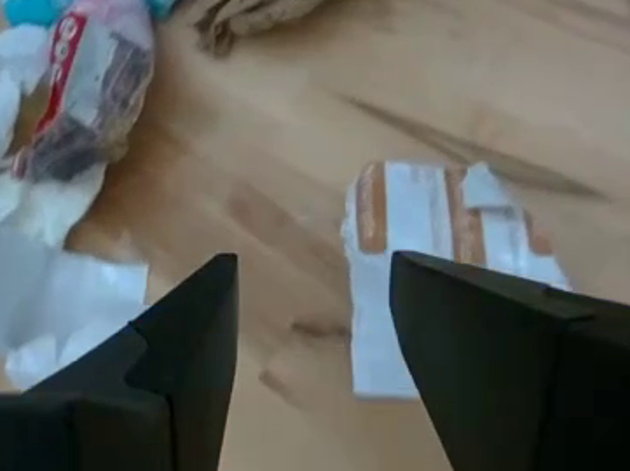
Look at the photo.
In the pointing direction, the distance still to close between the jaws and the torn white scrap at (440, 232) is 7.1 cm.
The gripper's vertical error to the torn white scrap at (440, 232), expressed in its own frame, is 2.7 cm down.
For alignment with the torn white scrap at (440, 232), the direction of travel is right.
